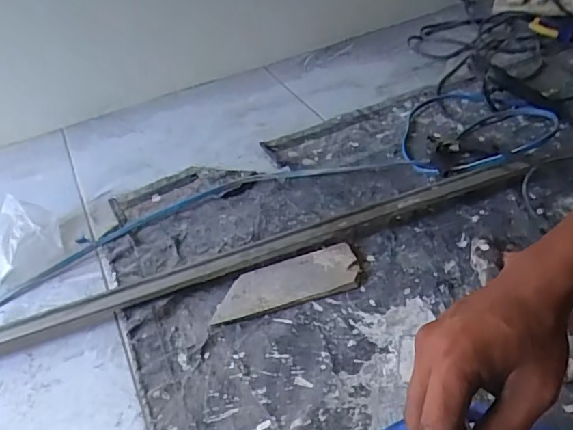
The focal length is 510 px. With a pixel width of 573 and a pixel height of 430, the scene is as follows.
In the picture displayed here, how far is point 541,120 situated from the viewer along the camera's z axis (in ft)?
3.184

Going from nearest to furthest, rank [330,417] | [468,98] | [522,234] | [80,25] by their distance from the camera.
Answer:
[330,417]
[522,234]
[80,25]
[468,98]

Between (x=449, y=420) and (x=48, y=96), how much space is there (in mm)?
1175

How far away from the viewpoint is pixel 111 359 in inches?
27.10

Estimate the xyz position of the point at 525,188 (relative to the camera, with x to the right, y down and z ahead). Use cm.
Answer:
(37.8, -4.2, 80.0)

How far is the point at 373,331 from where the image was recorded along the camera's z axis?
26.18 inches

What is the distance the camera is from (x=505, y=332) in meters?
0.284

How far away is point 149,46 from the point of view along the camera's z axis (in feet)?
3.248

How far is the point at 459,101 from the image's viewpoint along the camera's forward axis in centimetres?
106.3

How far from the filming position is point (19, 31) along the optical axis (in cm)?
97.4

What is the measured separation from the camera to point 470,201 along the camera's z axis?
818mm

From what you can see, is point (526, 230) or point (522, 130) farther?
point (522, 130)

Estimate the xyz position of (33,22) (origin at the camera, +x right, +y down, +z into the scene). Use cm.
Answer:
(-45.5, -34.6, 94.1)

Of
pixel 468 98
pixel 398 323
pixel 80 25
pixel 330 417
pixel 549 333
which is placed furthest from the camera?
pixel 468 98

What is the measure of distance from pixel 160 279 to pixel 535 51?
989 millimetres

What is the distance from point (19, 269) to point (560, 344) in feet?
2.506

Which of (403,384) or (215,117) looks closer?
(403,384)

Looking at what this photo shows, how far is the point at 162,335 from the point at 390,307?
1.025 feet

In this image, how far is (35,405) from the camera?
0.653 m

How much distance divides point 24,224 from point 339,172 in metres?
0.516

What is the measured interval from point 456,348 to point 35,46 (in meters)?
1.038

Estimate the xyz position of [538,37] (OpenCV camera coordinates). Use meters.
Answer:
(0.588, -0.414, 1.181)
